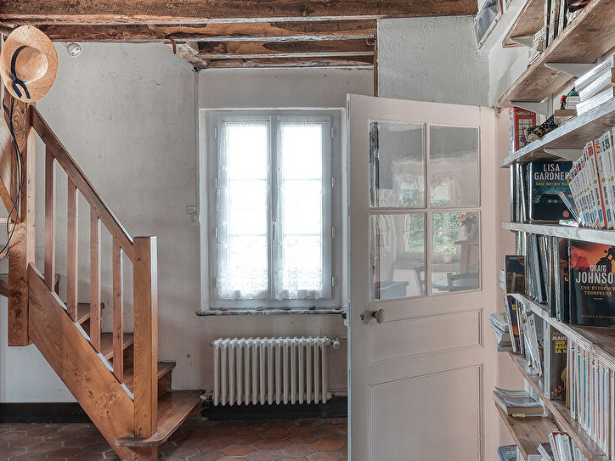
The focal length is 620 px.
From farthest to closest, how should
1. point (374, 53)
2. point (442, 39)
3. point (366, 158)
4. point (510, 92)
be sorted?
point (374, 53) > point (442, 39) > point (366, 158) > point (510, 92)

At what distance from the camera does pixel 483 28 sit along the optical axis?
3047mm

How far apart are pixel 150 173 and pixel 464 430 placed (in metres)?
2.99

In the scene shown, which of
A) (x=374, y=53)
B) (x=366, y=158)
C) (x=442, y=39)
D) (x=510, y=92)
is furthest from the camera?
(x=374, y=53)

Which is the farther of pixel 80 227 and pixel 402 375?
pixel 80 227

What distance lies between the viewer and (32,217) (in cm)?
384

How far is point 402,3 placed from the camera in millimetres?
3346

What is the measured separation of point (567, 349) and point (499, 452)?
3.27 feet

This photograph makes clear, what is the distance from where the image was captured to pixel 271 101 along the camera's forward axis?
4885 mm

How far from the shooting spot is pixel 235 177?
193 inches

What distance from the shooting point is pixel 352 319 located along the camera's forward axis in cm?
282

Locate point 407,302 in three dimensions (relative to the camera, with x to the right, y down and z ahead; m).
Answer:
(0.48, 0.34, 2.94)

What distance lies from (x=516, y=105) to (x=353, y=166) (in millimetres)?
761

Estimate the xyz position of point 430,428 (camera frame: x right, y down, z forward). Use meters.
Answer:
(0.61, 0.97, 3.03)

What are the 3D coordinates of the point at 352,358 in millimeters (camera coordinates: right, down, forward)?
(207, 578, 2806)

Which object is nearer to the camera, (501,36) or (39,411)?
(501,36)

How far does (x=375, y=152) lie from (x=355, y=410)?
1193 millimetres

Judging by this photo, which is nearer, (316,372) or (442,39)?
(442,39)

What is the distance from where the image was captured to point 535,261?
6.49 ft

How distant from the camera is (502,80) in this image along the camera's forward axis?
3.07 meters

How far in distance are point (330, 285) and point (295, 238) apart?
465 millimetres

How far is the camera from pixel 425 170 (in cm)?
299

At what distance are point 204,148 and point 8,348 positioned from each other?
6.97 feet
